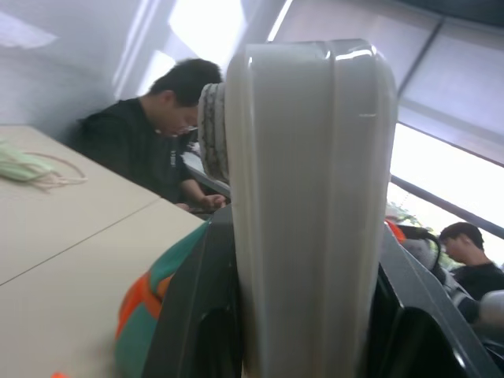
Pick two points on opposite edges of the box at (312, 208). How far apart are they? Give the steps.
Actual size ≈ 2.8 cm
Edge pixels: (232, 208), (384, 208)
Apparent size = 384 - 232 = 152 px
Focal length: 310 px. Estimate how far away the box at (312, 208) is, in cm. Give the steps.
Depth = focal length * actual size / apparent size = 310 * 2.8 / 152 = 5.7 cm
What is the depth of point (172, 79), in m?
0.997
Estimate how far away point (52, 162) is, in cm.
64.0
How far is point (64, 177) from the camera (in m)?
0.598
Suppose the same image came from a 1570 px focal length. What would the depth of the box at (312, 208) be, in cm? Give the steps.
Depth = focal length * actual size / apparent size = 1570 * 2.8 / 152 = 28.9 cm
